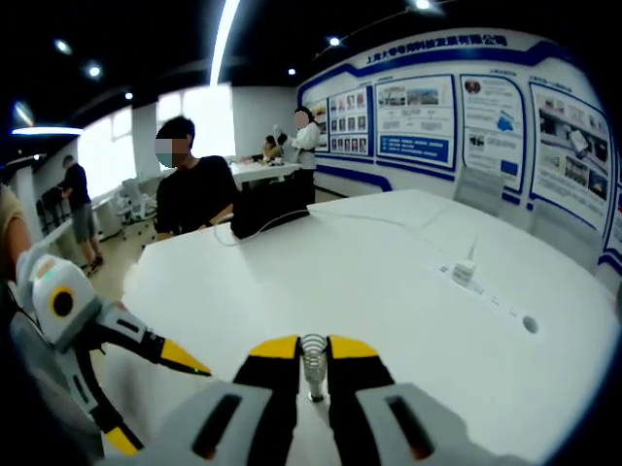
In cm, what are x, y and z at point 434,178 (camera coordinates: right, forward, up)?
(132.1, 188.6, 68.2)

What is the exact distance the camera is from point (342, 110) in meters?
2.828

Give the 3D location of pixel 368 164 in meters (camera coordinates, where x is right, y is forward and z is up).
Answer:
(0.796, 2.771, 1.109)

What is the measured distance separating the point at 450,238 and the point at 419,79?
2.233 m

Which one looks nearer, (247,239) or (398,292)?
(398,292)

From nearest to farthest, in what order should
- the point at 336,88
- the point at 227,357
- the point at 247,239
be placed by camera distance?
the point at 227,357 < the point at 247,239 < the point at 336,88

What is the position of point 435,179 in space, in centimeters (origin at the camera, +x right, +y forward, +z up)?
(132.5, 187.5, 66.8)

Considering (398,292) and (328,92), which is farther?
(328,92)

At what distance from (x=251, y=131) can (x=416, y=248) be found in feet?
14.920

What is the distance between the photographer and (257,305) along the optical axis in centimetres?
27.5

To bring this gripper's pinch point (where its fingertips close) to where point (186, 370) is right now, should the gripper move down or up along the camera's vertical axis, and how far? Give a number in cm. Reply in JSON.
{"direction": "down", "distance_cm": 5.0}

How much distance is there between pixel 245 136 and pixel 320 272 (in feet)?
14.784

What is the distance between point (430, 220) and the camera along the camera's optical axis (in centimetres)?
54.8

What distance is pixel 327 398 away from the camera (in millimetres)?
152

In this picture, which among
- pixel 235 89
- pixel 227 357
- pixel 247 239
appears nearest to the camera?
pixel 227 357

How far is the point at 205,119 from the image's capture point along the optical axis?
10.821 ft

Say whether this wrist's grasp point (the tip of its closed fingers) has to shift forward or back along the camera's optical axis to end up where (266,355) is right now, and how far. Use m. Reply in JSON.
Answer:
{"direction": "back", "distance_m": 0.048}

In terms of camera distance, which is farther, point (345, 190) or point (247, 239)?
point (345, 190)

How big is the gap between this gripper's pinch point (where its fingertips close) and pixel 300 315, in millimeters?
139

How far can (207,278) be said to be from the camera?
13.06 inches

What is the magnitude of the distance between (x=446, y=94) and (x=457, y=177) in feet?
2.912

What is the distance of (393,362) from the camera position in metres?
0.182

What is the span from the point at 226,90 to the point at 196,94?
67.3 centimetres

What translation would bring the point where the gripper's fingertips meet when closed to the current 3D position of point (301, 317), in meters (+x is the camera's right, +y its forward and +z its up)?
(-0.020, 0.127, -0.040)

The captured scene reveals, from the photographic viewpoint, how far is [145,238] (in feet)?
7.531

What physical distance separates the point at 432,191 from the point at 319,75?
309.8 centimetres

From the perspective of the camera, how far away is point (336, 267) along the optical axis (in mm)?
356
